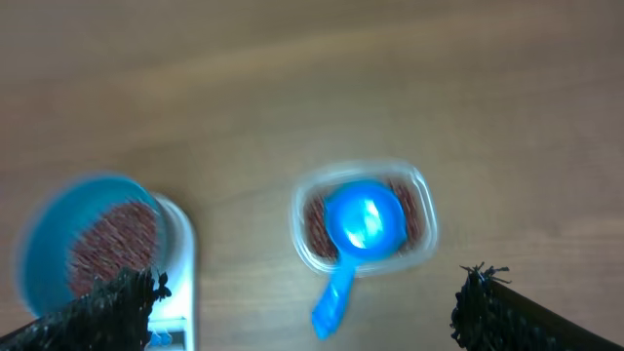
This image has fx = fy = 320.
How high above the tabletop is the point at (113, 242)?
5.4 centimeters.
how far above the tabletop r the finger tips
33.2 centimeters.
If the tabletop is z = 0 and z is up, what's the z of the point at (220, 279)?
0.0 centimeters.
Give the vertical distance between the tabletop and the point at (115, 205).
5.2 centimeters.
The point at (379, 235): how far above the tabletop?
7.3 centimeters.
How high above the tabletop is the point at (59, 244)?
7.0 centimeters.
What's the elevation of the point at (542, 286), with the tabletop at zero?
0.0 centimeters.
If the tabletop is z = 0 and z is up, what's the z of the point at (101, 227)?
5.3 centimeters.
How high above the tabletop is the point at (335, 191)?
6.0 centimeters.
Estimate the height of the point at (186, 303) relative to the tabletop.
2.1 centimeters.
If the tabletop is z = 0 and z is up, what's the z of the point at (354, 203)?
7.0 centimeters.
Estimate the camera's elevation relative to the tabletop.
43.3 centimeters.
